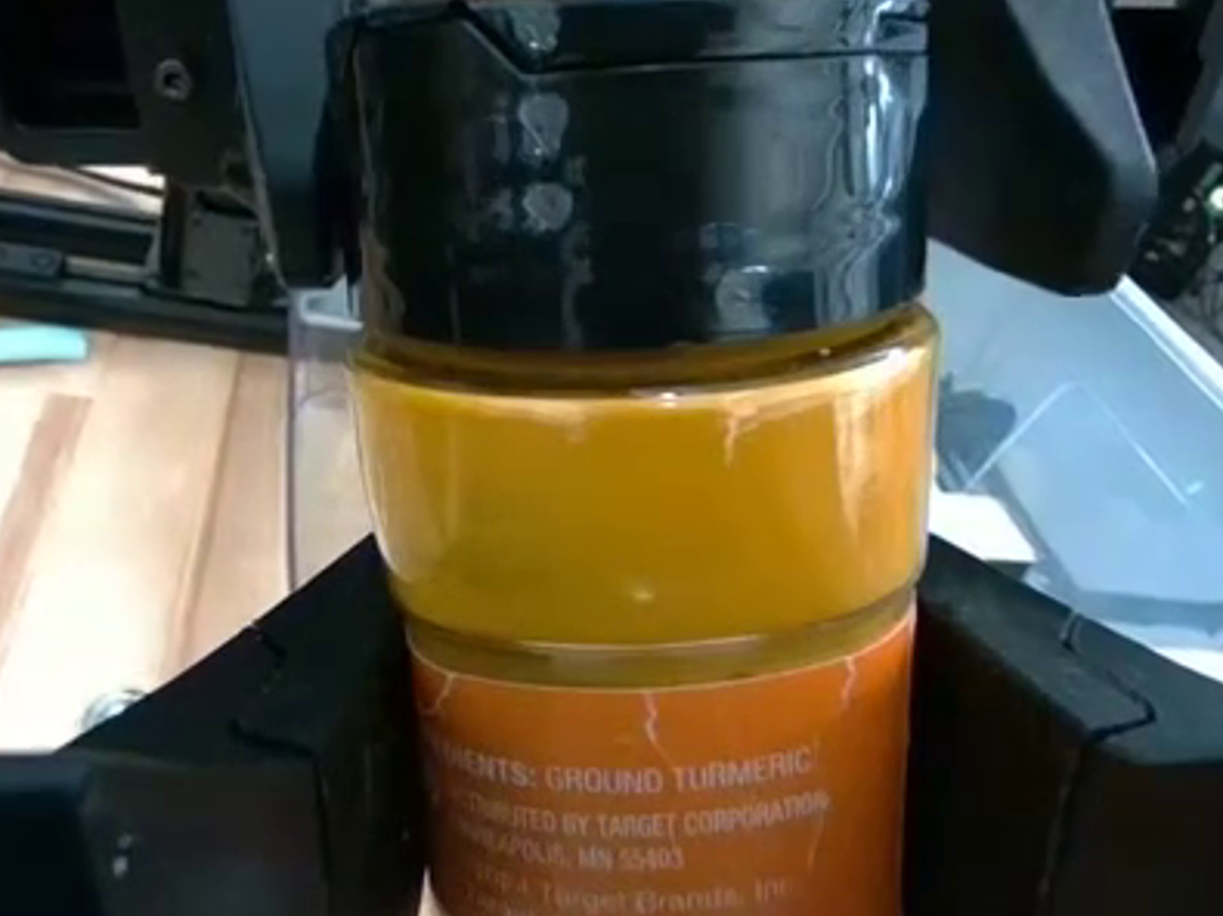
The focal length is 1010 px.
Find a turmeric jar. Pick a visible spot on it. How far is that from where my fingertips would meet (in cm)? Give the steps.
Where the fingertips would meet: at (652, 547), depth ≈ 10.9 cm
Turmeric jar: at (645, 357), depth ≈ 6.3 cm
Ahead = object depth - fingertip depth = 6.3 - 10.9 = -4.6 cm
Right of the fingertips ≈ -0.5 cm
Down from the fingertips ≈ -2.0 cm
Straight-line distance = sqrt(ahead^2 + right^2 + down^2) = sqrt((-4.6)^2 + (-0.5)^2 + (-2.0)^2) = 5.0 cm
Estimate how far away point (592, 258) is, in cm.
6.2
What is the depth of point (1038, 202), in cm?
8.8
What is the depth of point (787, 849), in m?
0.069
